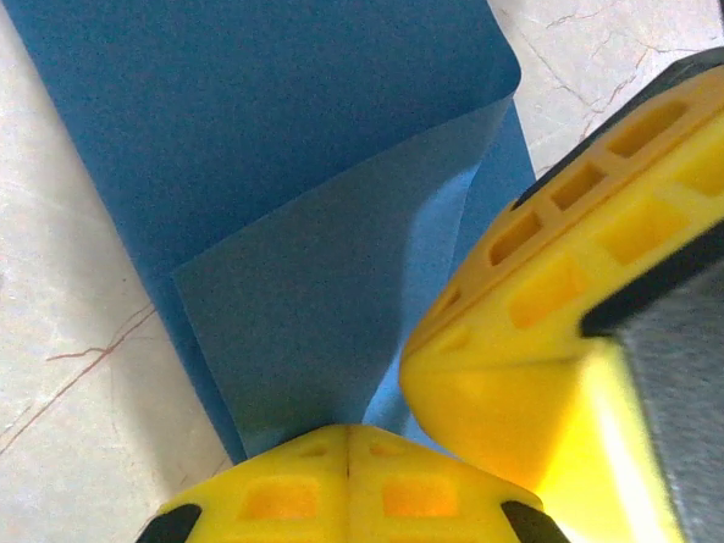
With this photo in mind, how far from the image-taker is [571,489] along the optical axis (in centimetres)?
5.8

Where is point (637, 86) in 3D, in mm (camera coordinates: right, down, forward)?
(84, -56, 147)

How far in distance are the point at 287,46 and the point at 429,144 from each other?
0.115 feet

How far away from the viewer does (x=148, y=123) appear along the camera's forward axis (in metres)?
0.074

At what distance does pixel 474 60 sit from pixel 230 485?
0.100 metres

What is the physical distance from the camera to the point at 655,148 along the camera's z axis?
0.062m

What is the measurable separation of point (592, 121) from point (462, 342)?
0.328 ft

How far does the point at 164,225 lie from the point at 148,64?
0.026m

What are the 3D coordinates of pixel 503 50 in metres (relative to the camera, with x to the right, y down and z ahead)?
(0.034, -0.053, 0.116)

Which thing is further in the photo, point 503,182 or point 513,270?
point 503,182

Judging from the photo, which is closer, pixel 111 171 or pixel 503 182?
pixel 111 171

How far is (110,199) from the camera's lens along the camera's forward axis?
7.2 centimetres

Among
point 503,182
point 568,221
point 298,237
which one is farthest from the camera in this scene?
point 503,182

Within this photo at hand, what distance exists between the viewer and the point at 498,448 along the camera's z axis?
0.214ft

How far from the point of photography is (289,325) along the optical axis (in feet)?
0.281

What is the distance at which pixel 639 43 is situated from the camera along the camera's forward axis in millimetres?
147

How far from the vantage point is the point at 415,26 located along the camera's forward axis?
0.101 m

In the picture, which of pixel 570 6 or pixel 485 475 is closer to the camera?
pixel 485 475

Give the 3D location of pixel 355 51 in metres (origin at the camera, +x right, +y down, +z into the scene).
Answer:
(-0.001, -0.043, 0.094)

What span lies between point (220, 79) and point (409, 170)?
4.1 centimetres

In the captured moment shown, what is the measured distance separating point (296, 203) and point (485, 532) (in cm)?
5.9

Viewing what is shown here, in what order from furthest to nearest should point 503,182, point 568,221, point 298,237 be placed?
point 503,182 > point 298,237 > point 568,221

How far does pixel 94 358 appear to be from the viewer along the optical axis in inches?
2.81
